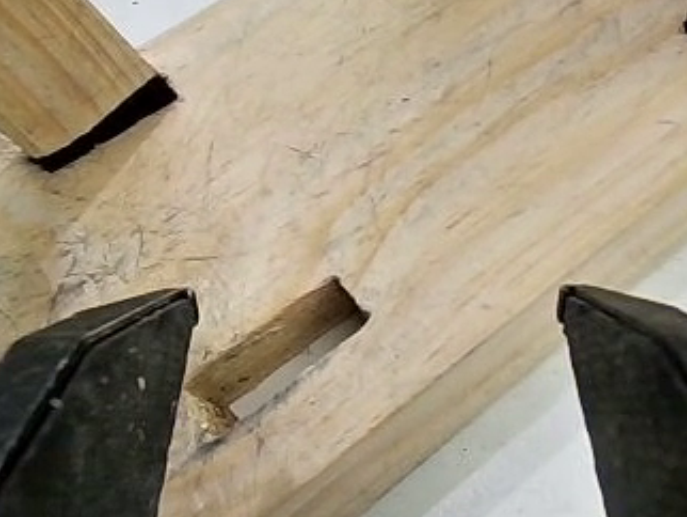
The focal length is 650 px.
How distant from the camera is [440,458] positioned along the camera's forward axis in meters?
0.13

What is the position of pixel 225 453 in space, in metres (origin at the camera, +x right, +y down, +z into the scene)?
(-0.020, 0.034, 0.114)

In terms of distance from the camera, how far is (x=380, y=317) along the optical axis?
0.12 meters

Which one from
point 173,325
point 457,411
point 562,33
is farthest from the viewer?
point 562,33

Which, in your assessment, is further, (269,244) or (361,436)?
(269,244)

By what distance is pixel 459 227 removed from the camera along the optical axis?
128 millimetres

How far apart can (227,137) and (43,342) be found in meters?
0.09

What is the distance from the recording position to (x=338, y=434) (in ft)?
0.36

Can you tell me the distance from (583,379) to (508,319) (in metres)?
0.02

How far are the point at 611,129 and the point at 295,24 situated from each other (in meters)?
0.09

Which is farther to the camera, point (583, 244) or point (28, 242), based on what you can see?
point (28, 242)

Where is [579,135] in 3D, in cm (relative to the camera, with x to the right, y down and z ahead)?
(5.0, -2.6, 13.5)

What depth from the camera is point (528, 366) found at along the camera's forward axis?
129 millimetres

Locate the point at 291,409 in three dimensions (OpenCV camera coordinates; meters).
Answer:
(-0.009, 0.027, 0.115)

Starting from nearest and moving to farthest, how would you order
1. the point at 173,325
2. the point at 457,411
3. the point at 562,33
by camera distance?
the point at 173,325 < the point at 457,411 < the point at 562,33

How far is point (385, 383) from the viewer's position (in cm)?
11.3

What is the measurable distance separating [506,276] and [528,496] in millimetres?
41

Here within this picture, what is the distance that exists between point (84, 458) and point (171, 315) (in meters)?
0.03

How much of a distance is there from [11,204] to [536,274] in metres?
0.13

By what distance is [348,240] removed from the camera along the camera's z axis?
133mm

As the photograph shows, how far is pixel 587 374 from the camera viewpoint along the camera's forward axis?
9.0 centimetres

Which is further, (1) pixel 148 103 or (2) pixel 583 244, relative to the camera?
(1) pixel 148 103

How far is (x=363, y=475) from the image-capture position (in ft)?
0.38
